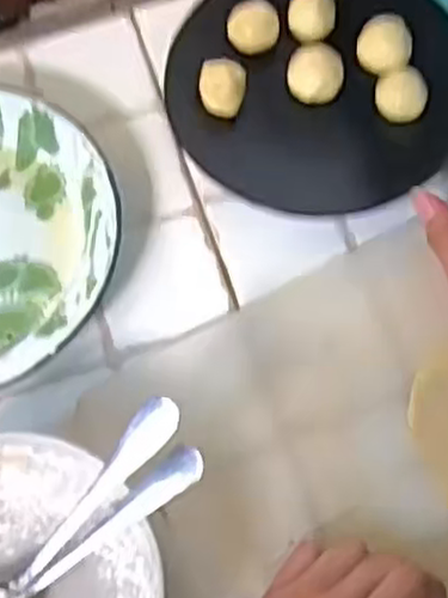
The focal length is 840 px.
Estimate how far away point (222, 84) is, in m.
0.543
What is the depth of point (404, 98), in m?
0.541
